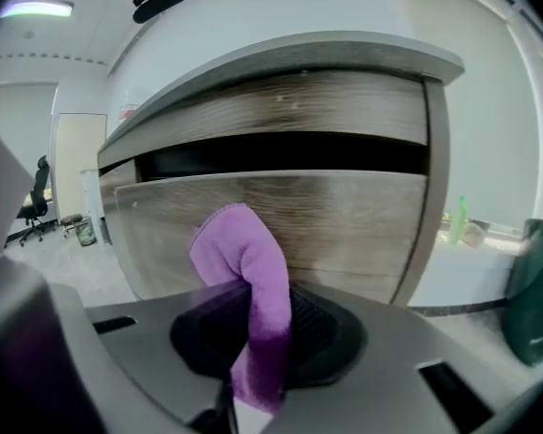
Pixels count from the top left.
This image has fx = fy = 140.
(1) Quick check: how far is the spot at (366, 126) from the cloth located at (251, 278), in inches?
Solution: 5.0
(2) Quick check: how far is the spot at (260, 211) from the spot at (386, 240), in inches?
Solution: 3.7
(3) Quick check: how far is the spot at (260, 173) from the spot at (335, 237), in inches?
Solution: 2.7
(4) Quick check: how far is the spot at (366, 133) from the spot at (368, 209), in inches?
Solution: 2.0
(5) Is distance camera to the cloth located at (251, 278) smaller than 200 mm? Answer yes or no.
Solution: yes
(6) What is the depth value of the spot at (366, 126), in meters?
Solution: 0.074
